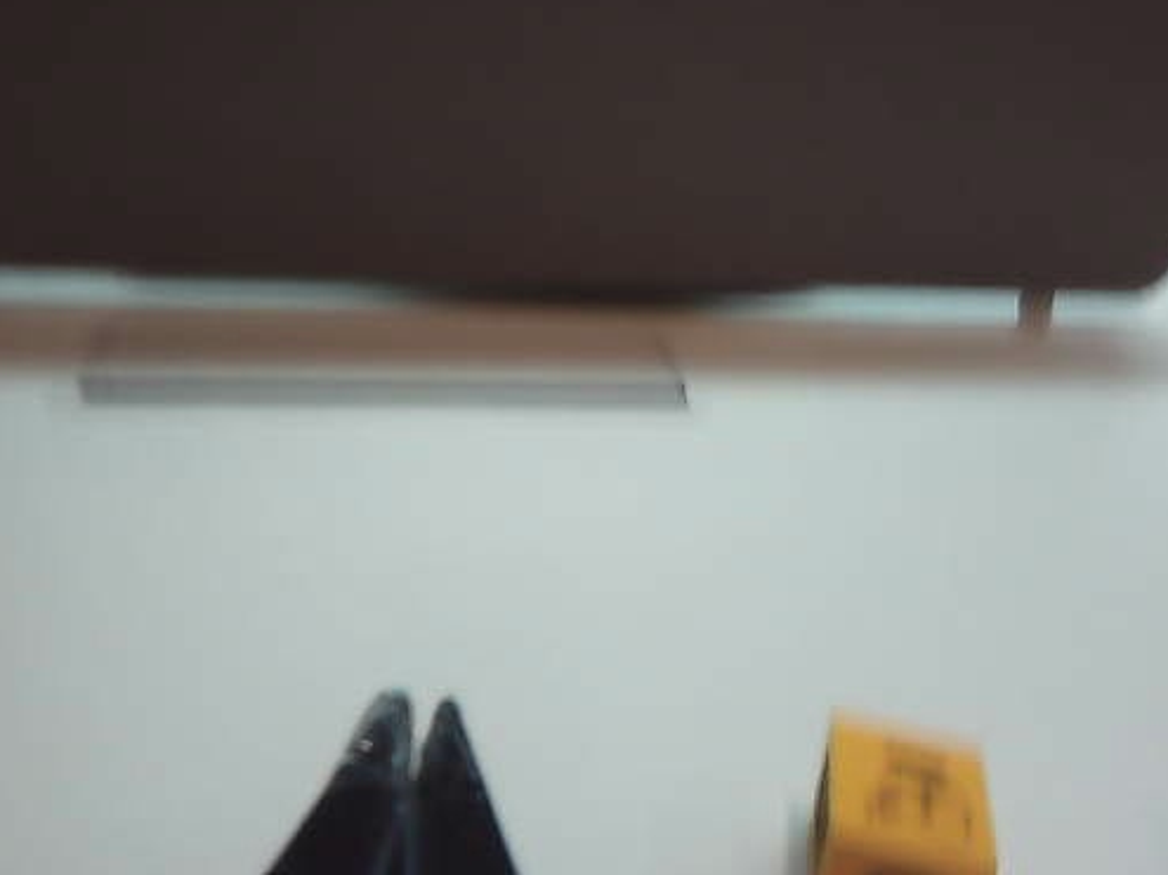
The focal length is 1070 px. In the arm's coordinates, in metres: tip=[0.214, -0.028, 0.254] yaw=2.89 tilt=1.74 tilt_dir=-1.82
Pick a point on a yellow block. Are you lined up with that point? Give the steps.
Yellow block: pixel (900, 805)
Going straight down, the gripper lands: below the picture
Error right in the picture ≈ 0.138 m
Error up in the picture ≈ 0.193 m
Picture right, in the arm's axes = (cos(yaw), sin(yaw)) = (cos(2.89), sin(2.89)) = (-0.969, 0.249)
Picture up, in the arm's axes = (-sin(yaw), cos(yaw)) = (-0.249, -0.969)
Move = error right × picture right + error up × picture up = 0.138 × (-0.969, 0.249) + 0.193 × (-0.249, -0.969) = (-0.182, -0.153) m
Goal = tip + move = (0.214, -0.028) + (-0.182, -0.153) = (0.032, -0.181) m
Length of the move = √((-0.182)² + (-0.153)²) = 0.238 m
Lined up (within 0.02 m)? 0.238 ≥ 0.02, so no
